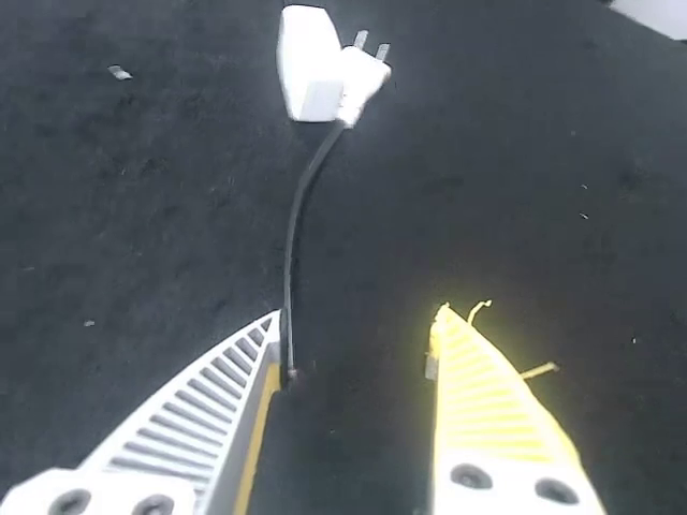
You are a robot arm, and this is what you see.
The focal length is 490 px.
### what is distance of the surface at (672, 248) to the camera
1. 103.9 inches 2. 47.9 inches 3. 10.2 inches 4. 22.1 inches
3.

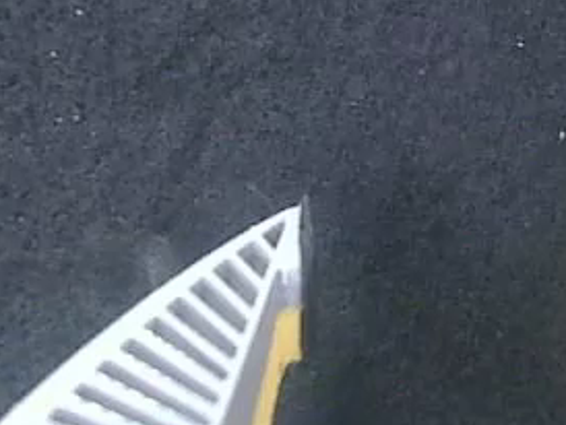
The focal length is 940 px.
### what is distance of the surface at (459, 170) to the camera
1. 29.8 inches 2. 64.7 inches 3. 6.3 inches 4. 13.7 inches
3.

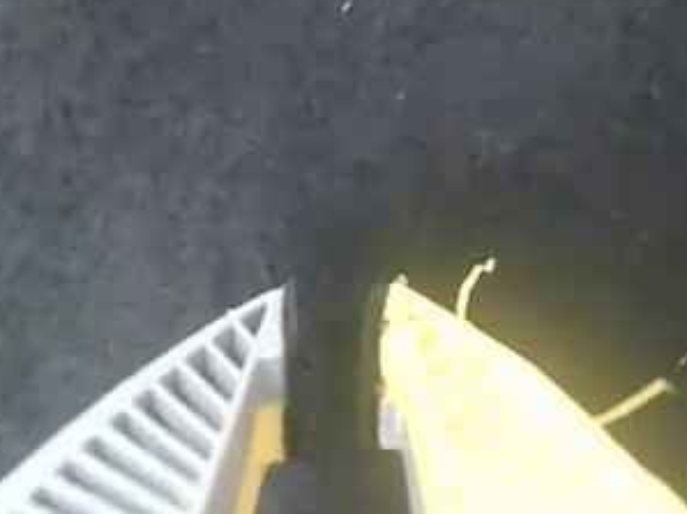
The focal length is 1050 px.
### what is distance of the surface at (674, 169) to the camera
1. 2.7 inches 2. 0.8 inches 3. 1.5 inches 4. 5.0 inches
4.

